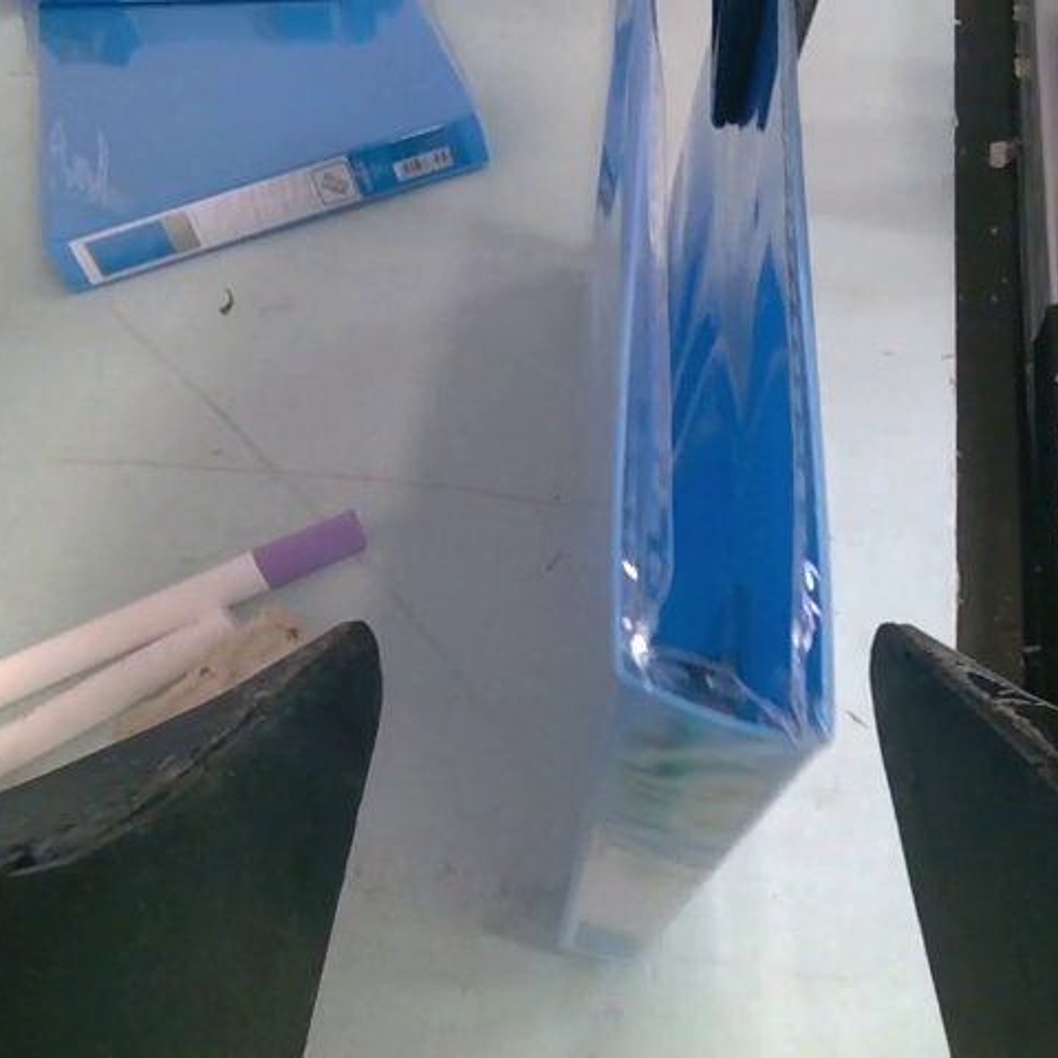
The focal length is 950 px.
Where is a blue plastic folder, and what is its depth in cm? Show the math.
Location: (250, 115)
Edge pixels: (42, 145), (480, 129)
Size in pixels = √((480 - 42)² + (145 - 129)²) = 438 px
Real size ≈ 17.2 cm
Depth = focal length × real size / size in pixels = 950 × 17.2 / 438 = 37.3 cm
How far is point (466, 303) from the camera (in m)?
0.33
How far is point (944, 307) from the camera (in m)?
0.32
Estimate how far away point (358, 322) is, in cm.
32.7
